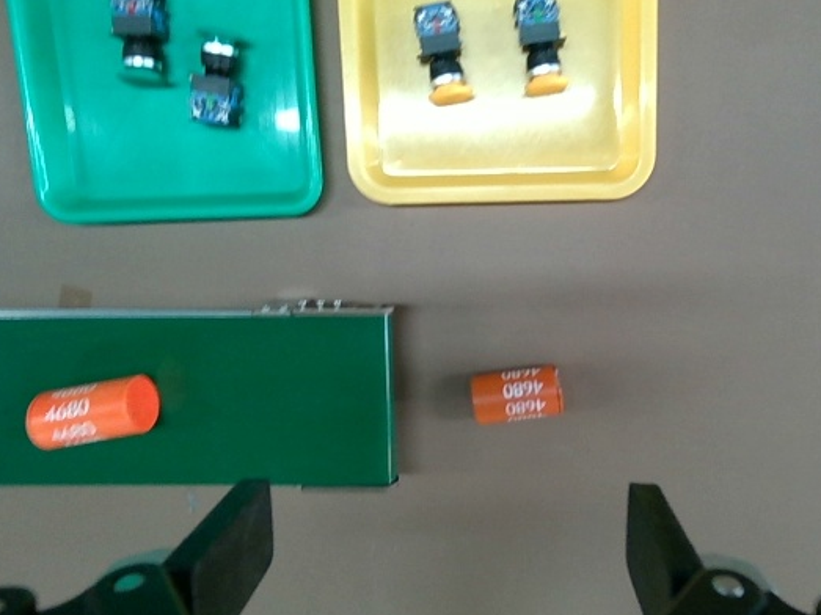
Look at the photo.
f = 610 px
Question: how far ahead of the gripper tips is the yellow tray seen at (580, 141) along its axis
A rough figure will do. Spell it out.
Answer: forty centimetres

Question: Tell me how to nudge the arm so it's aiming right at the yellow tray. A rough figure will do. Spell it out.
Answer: right: nine centimetres, up: fourteen centimetres

